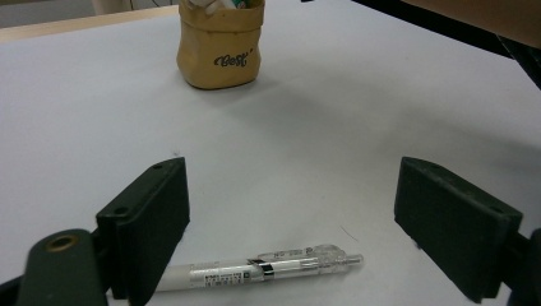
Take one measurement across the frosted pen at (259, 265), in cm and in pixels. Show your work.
Real size ≈ 1.3 cm
Edges: (258, 255), (261, 280)
Size in pixels = sqrt((261 - 258)^2 + (280 - 255)^2) = 25 px
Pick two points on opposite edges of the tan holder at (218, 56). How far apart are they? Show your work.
Real size ≈ 7.2 cm
Edges: (180, 44), (257, 44)
Size in pixels = 257 - 180 = 77 px
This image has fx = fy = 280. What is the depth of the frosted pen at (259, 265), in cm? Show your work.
Depth = focal length * real size / size in pixels = 280 * 1.3 / 25 = 14.6 cm
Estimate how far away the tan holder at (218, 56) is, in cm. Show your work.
Depth = focal length * real size / size in pixels = 280 * 7.2 / 77 = 26.2 cm
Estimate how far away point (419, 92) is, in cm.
32.6
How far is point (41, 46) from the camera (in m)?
0.30
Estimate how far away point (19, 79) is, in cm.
25.6
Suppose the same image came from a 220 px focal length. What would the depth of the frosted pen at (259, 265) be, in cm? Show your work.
Depth = focal length * real size / size in pixels = 220 * 1.3 / 25 = 11.4 cm
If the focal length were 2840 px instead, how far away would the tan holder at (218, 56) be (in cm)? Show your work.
Depth = focal length * real size / size in pixels = 2840 * 7.2 / 77 = 265.6 cm
